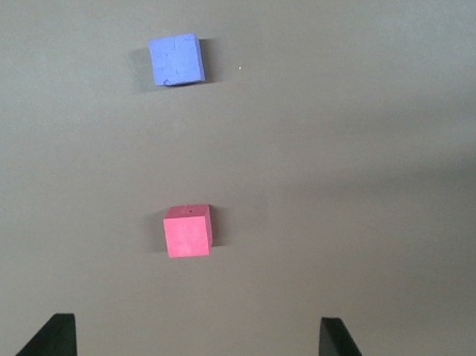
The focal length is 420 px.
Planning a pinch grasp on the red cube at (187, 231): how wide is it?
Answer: 6.7 cm
